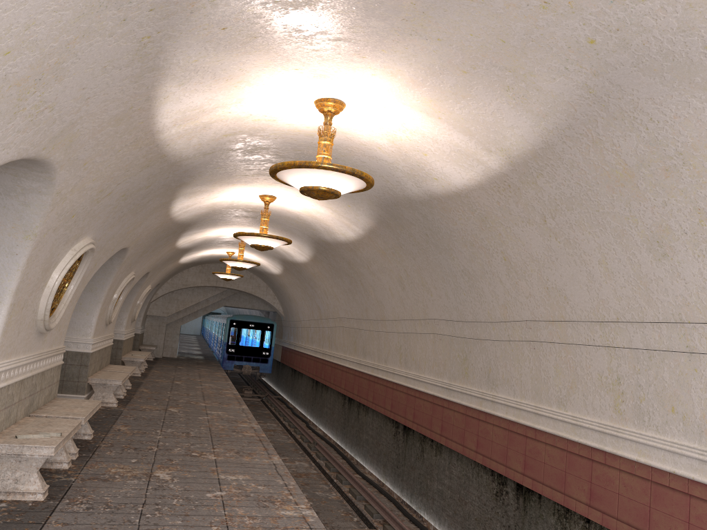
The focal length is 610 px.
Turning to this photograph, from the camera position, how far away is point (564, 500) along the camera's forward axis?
627cm

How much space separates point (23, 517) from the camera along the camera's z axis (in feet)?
17.0

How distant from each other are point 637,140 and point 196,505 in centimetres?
510

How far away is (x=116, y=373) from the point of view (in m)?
12.6

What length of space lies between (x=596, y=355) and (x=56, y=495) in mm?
5370

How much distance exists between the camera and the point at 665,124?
4048mm

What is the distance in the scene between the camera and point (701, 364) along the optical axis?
471 centimetres

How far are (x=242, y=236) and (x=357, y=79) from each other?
5.38 metres

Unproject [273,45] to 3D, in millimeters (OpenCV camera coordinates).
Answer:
(-600, -1641, 4568)

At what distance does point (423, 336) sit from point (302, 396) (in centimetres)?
1119

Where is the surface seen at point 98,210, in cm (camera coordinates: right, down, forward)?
(-282, -60, 677)

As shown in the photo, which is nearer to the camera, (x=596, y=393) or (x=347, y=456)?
(x=596, y=393)

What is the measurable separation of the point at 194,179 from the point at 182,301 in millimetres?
17254

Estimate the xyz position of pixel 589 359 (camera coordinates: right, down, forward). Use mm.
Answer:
(2326, 930, 6040)

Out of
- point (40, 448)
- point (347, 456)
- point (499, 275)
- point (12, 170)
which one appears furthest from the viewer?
point (347, 456)

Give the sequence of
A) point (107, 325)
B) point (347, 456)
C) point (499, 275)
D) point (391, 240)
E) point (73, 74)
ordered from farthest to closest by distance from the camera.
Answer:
point (347, 456) → point (107, 325) → point (391, 240) → point (499, 275) → point (73, 74)

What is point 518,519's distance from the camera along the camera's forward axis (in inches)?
284

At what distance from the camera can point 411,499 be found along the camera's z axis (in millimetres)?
10426

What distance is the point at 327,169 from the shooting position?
5.39 metres

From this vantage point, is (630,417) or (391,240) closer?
(630,417)

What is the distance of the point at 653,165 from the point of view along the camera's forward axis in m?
4.38

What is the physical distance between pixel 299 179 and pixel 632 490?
405 cm
